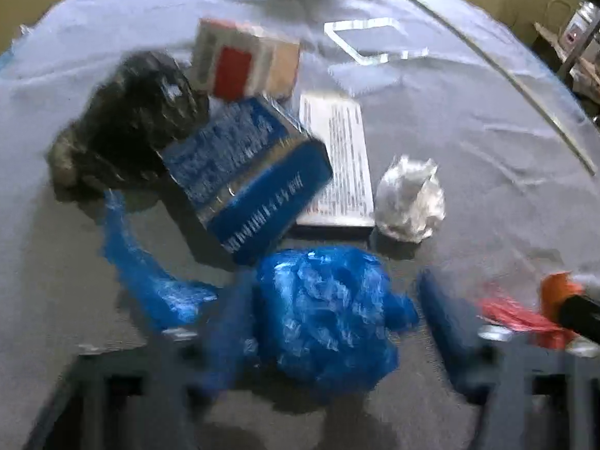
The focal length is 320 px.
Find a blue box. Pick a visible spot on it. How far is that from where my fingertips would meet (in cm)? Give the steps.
Where the fingertips would meet: at (332, 272), depth ~ 13.1 cm
Blue box: at (252, 177), depth ~ 14.2 cm
Ahead = object depth - fingertip depth = 14.2 - 13.1 = 1.1 cm
Right of the fingertips ~ -3.7 cm
Down from the fingertips ~ -4.1 cm
Straight-line distance = sqrt(ahead**2 + right**2 + down**2) = sqrt(1.1**2 + (-3.7)**2 + (-4.1)**2) = 5.6 cm
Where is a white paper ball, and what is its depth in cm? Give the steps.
Position in the image: (409, 197)
Edge pixels: (403, 242), (417, 159)
Size in the image = sqrt((417 - 403)**2 + (242 - 159)**2) = 84 px
Actual size ~ 4.7 cm
Distance = focal length * actual size / size in the image = 320 * 4.7 / 84 = 17.9 cm
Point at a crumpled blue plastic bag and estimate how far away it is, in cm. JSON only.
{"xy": [324, 331], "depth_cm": 9.2}
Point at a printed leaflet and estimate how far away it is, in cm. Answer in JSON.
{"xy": [342, 156], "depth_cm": 19.7}
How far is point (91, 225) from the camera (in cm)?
15.0
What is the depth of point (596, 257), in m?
0.225
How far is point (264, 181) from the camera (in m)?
0.144
